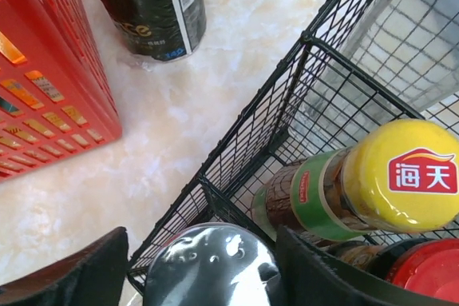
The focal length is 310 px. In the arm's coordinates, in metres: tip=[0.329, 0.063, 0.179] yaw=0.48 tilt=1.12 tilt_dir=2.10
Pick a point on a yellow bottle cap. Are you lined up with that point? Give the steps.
Yellow bottle cap: pixel (405, 172)
Where the gripper would land if lowered vertically: (203, 233)
Error right in the image ≈ 0.062 m
Error up in the image ≈ 0.009 m
Image right, in the arm's axes = (cos(yaw), sin(yaw)) = (cos(0.48), sin(0.48)) = (0.887, 0.462)
Image up, in the arm's axes = (-sin(yaw), cos(yaw)) = (-0.462, 0.887)
Move = error right × image right + error up × image up = 0.062 × (0.887, 0.462) + 0.009 × (-0.462, 0.887) = (0.051, 0.037) m
Target = tip + move = (0.329, 0.063) + (0.051, 0.037) = (0.380, 0.100) m
Length of the move = √(0.051² + 0.037²) = 0.063 m
Lined up (within 0.02 m)? 0.063 ≥ 0.02, so no
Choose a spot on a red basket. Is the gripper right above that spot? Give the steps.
Red basket: pixel (34, 109)
Where the gripper would land if lowered vertically: (203, 233)
Error right in the image ≈ -0.121 m
Error up in the image ≈ 0.089 m
Image right, in the arm's axes = (cos(yaw), sin(yaw)) = (cos(0.48), sin(0.48)) = (0.887, 0.462)
Image up, in the arm's axes = (-sin(yaw), cos(yaw)) = (-0.462, 0.887)
Move = error right × image right + error up × image up = -0.121 × (0.887, 0.462) + 0.089 × (-0.462, 0.887) = (-0.148, 0.023) m
Target = tip + move = (0.329, 0.063) + (-0.148, 0.023) = (0.181, 0.086) m
Length of the move = √((-0.148)² + 0.023²) = 0.150 m
Lined up (within 0.02 m)? 0.150 ≥ 0.02, so no
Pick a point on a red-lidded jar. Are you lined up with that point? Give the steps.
Red-lidded jar: pixel (432, 268)
Where the gripper would land if lowered vertically: (203, 233)
Error right in the image ≈ 0.100 m
Error up in the image ≈ -0.016 m
Image right, in the arm's axes = (cos(yaw), sin(yaw)) = (cos(0.48), sin(0.48)) = (0.887, 0.462)
Image up, in the arm's axes = (-sin(yaw), cos(yaw)) = (-0.462, 0.887)
Move = error right × image right + error up × image up = 0.100 × (0.887, 0.462) + (-0.016) × (-0.462, 0.887) = (0.096, 0.032) m
Target = tip + move = (0.329, 0.063) + (0.096, 0.032) = (0.425, 0.095) m
Length of the move = √(0.096² + 0.032²) = 0.101 m
Lined up (within 0.02 m)? 0.101 ≥ 0.02, so no
